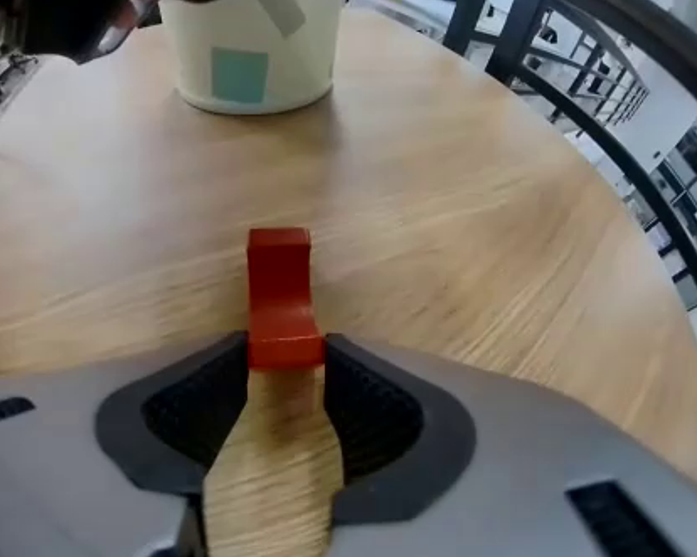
From where the picture was taken, the red block near 281,288 is about 5 in away.
The picture puts the spot at 327,424 at a depth of 5 in.
Of the pair the spot at 226,162 and the spot at 332,436, the one farther out is the spot at 226,162.
The camera's distance to the spot at 287,98 is greater than its distance to the spot at 154,335 by 3 in.
